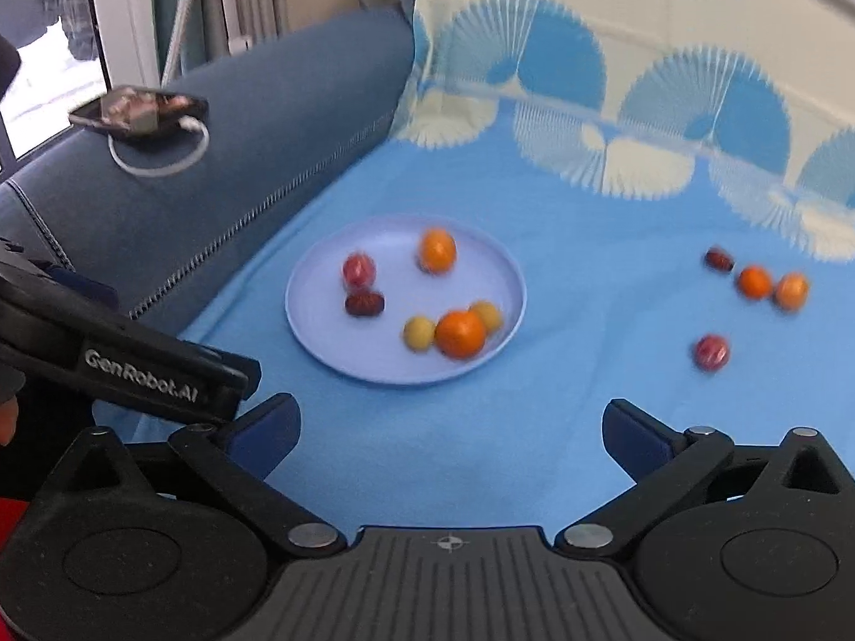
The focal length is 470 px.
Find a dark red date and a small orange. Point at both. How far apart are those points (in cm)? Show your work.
Dark red date: pixel (363, 303), depth ≈ 37.5 cm
Small orange: pixel (460, 332), depth ≈ 34.2 cm
Difference in the image plane ≈ 8.1 cm
Depth difference = 37.5 − 34.2 = 3.3 cm
Total distance = √(difference in the image plane² + depth difference²) = √(8.1² + 3.3²) = 8.7 cm
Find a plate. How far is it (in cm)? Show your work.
Position in the image: (367, 349)
Edges: (285, 300), (525, 300)
Apparent size = 525 − 285 = 240 px
Physical size ≈ 19.8 cm
Distance = focal length × physical size ÷ apparent size = 470 × 19.8 ÷ 240 = 38.8 cm
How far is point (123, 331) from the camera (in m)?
0.106
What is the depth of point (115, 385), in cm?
10.3
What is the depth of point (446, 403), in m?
0.329
